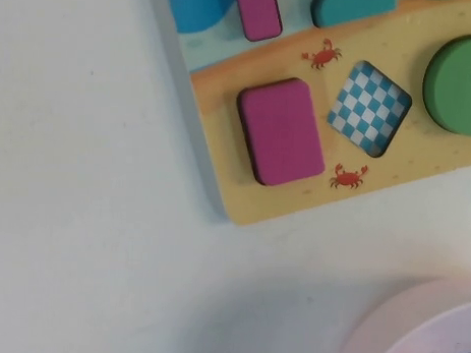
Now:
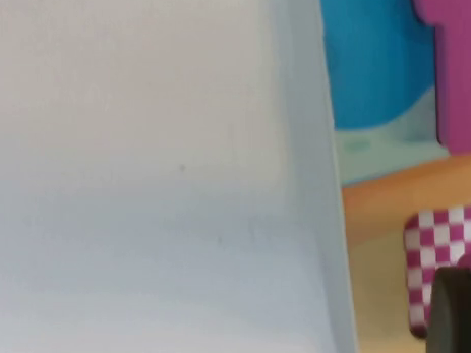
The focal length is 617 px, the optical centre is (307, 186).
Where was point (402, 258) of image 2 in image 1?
[240, 124]
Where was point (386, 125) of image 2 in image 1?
[211, 29]
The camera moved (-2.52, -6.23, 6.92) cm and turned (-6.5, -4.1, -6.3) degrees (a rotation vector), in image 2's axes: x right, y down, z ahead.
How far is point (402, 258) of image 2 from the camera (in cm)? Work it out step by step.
Match in image 1: (240, 124)
Lens distortion: small
Without the rotation = (240, 124) rotated by (6.5, 4.1, 6.3) degrees = (295, 48)
Disparity in y = 48 − 258 = -210 px
Pixels from centre = 48 − 186 = -138 px
Depth = (focal length × move down − pixels from centre × move ahead) ÷ disparity = (617 × (-6.23) − (-138) × 6.92) ÷ (-210) = (-3843.91 − (-954.96)) ÷ (-210) = -2888.95 ÷ (-210) = 13.8 cm
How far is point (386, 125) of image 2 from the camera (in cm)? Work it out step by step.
Match in image 1: (211, 29)
Lens distortion: small
Without the rotation = (211, 29) rotated by (6.5, 4.1, 6.3) degrees = (275, -54)
Disparity in y = -54 − 125 = -179 px
Pixels from centre = -54 − 186 = -240 px
Depth = (focal length × move down − pixels from centre × move ahead) ÷ disparity = (617 × (-6.23) − (-240) × 6.92) ÷ (-179) = (-3843.91 − (-1660.8)) ÷ (-179) = -2183.11 ÷ (-179) = 12.2 cm
